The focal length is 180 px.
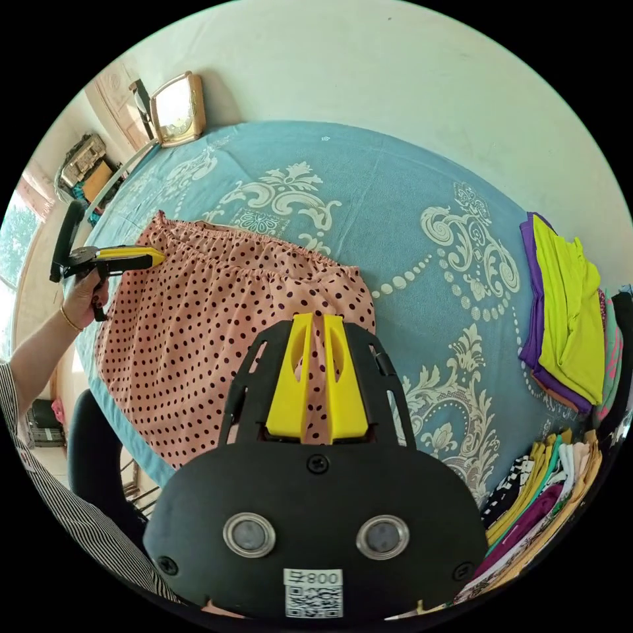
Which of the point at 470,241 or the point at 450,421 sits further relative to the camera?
the point at 470,241

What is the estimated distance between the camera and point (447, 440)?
225mm

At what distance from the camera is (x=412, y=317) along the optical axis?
0.280 meters

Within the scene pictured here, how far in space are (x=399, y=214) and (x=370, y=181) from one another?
0.121 metres

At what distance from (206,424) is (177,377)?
0.099 metres

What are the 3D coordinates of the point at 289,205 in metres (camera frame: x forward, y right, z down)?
(0.354, -0.066, -0.253)

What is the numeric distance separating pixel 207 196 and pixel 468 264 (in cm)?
67.3

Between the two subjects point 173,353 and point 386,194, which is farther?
point 386,194

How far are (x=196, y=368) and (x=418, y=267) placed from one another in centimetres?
42.8

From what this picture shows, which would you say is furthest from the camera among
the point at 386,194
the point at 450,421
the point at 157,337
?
the point at 386,194

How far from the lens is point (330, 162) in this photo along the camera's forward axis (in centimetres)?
38.4

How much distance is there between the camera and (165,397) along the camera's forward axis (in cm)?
24.6

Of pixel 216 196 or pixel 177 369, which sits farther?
pixel 216 196

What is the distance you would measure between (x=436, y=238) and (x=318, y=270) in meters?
0.263

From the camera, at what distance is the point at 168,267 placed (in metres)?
0.308

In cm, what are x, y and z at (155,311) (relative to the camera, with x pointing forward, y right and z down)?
(28.4, -32.9, -2.0)

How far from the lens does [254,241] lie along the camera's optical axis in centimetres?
31.0

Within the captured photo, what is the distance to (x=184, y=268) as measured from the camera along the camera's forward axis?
304mm

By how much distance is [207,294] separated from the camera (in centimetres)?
29.2

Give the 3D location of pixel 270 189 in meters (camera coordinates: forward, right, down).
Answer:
(0.369, -0.118, -0.317)

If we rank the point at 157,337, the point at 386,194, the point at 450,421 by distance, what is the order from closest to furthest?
the point at 450,421, the point at 157,337, the point at 386,194

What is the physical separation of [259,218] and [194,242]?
152mm

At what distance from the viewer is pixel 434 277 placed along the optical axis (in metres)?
0.296
